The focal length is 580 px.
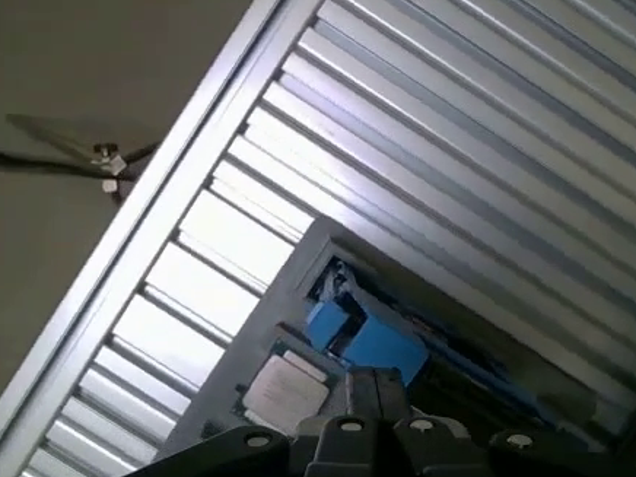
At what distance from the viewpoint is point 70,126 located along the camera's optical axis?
3.560 ft

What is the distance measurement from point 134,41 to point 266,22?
0.816 m

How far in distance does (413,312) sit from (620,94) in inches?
7.55

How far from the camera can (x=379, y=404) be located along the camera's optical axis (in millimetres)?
143

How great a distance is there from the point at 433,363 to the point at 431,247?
159 millimetres

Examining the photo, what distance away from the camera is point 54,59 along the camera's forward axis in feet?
3.536

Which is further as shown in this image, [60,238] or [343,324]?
[60,238]

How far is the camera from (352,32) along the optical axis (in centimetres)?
35.7

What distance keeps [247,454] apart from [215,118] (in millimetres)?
287

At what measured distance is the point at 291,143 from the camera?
0.361m

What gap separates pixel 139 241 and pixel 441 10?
0.783ft

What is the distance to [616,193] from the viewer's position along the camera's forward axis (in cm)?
36.1

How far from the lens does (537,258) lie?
0.364 metres

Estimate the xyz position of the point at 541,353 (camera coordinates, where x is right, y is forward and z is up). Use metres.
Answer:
(0.144, 0.368, -0.074)

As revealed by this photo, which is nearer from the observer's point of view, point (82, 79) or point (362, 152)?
point (362, 152)

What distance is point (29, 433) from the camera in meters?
0.373

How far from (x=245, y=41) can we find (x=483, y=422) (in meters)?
0.260

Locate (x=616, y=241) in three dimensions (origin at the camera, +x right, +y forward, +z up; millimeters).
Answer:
(191, 363, -2)

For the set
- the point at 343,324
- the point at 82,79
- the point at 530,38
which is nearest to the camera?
the point at 343,324

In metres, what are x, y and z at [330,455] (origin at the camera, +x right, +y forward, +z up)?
(0.002, 0.104, -0.039)

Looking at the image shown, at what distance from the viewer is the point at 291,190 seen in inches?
14.29

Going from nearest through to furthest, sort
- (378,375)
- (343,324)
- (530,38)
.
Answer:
(378,375) < (343,324) < (530,38)

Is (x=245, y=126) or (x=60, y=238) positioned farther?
(x=60, y=238)
